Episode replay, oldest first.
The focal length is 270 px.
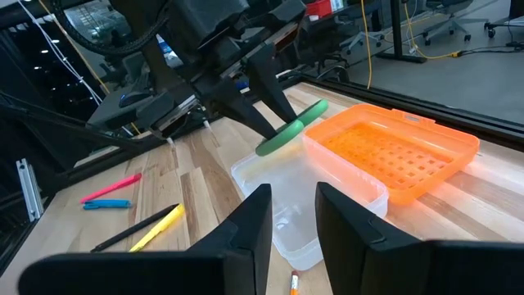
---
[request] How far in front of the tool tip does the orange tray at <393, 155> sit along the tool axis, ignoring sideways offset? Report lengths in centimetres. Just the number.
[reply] 25.0
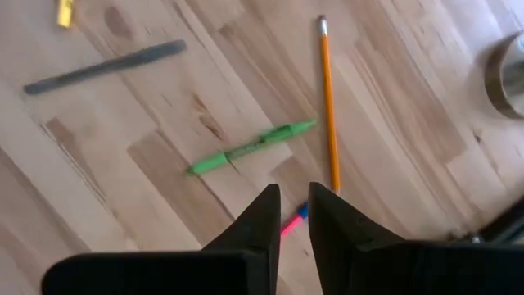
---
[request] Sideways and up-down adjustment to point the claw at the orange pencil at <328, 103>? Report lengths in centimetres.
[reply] right by 5.3, up by 0.3
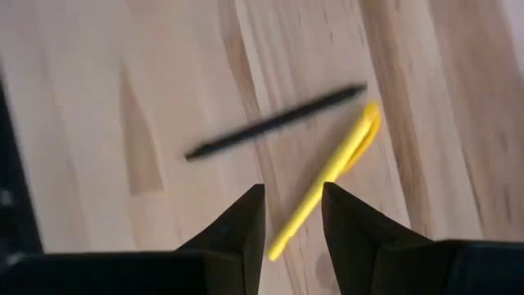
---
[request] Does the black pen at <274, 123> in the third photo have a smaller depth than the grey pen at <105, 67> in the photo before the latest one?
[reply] yes
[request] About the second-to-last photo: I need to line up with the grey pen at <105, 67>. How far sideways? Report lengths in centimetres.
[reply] left by 16.5
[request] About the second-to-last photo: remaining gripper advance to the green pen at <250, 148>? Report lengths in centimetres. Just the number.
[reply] 15.5
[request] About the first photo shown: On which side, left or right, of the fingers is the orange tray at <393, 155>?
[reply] right
